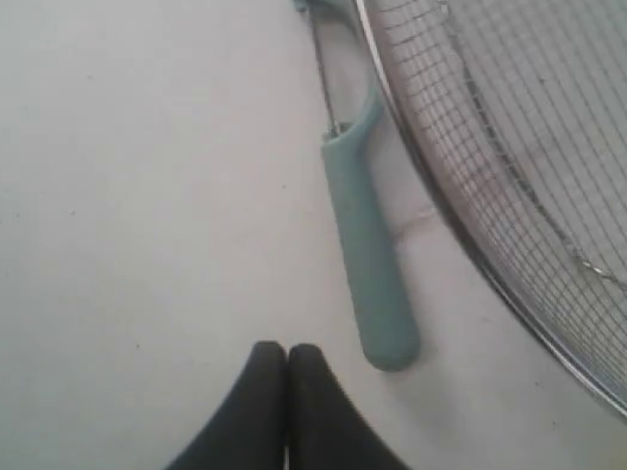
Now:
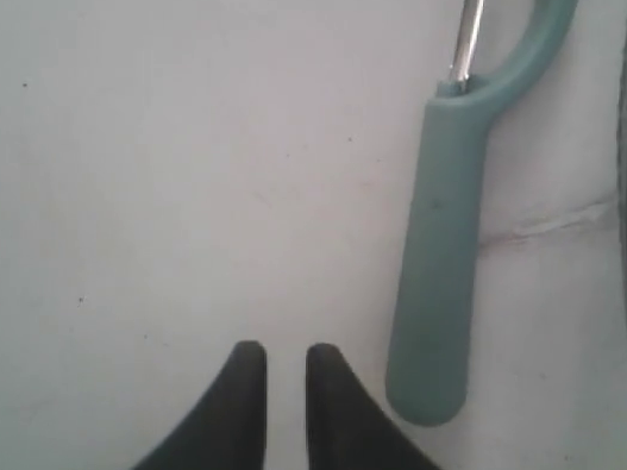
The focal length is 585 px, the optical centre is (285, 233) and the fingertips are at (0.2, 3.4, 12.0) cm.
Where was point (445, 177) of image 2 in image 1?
[343, 190]
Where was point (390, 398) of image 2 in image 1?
[369, 357]
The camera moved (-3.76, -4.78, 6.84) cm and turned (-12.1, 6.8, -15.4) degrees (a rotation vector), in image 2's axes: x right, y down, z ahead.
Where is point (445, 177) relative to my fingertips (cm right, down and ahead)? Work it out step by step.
Same point in image 1: (343, 190)
Lens distortion: small
With the camera's turn undone = (343, 190) rotated by (12.1, -6.8, 15.4) degrees = (301, 72)
Shift in x = 301 − 445 = -144 px
Pixels from centre = 301 − 285 = 16 px
Depth = (focal length × move right − pixels from centre × move ahead) ÷ shift = (585 × (-3.76) − 16 × 6.84) ÷ (-144) = (-2199.6 − 109.44) ÷ (-144) = -2309.04 ÷ (-144) = 16.0 cm
Right of the camera = (x − centre x) × depth ÷ focal length = (445 − 285) × 16.0 ÷ 585 = 4.4 cm
Down from the camera = (y − centre y) × depth ÷ focal length = (177 − 233) × 16.0 ÷ 585 = -1.5 cm
Offset = (right, down, depth) − fingertips = (4.4, -1.5, 16.0) − (0.2, 3.4, 12.0) = (4.2, -4.9, 4.0) cm
Is that point where the fingertips would close? no
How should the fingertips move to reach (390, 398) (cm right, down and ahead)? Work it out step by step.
Same point in image 1: (369, 357)
Lens distortion: small
With the camera's turn undone = (369, 357) rotated by (12.1, -6.8, 15.4) degrees = (280, 241)
Shift in y = 241 − 398 = -157 px
Pixels from centre = 241 − 233 = 8 px
Depth = (focal length × move down − pixels from centre × move ahead) ÷ shift = (585 × (-4.78) − 8 × 6.84) ÷ (-157) = (-2796.3 − 54.72) ÷ (-157) = -2851.02 ÷ (-157) = 18.2 cm
Right of the camera = (x − centre x) × depth ÷ focal length = (390 − 285) × 18.2 ÷ 585 = 3.3 cm
Down from the camera = (y − centre y) × depth ÷ focal length = (398 − 233) × 18.2 ÷ 585 = 5.1 cm
Offset = (right, down, depth) − fingertips = (3.3, 5.1, 18.2) − (0.2, 3.4, 12.0) = (3.1, 1.7, 6.2) cm
Is that point where the fingertips would close? no
